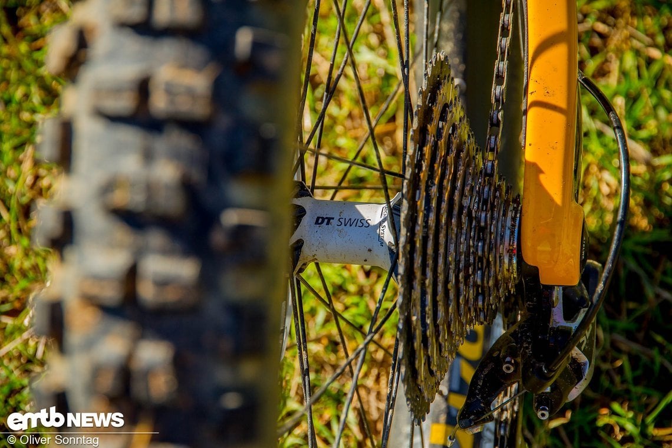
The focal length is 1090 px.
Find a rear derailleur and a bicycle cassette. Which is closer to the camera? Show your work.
Rear derailleur: at (537, 351), depth ≈ 68.8 cm
Bicycle cassette: at (450, 237), depth ≈ 60.3 cm
Compare the depths: 60.3 < 68.8
Closer to the camera: bicycle cassette
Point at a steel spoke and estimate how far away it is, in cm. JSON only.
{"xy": [335, 374], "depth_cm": 57.1}
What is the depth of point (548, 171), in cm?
63.8
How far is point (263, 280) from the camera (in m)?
0.48
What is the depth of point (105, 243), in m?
0.47
